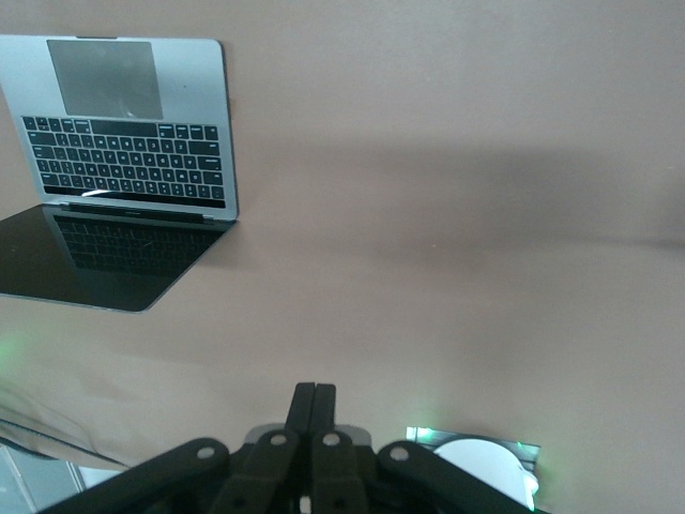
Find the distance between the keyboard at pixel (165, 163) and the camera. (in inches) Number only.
20.6

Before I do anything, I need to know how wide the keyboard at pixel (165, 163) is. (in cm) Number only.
10.4

